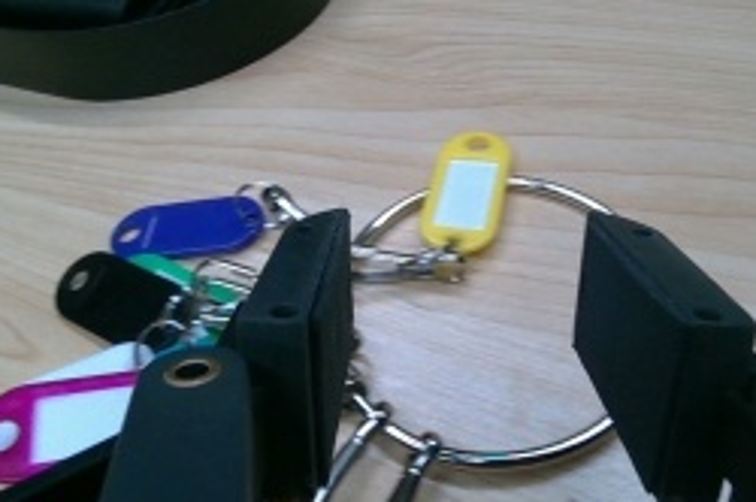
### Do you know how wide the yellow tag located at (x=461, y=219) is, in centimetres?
2.0 centimetres

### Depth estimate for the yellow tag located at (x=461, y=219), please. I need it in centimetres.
17.9 centimetres

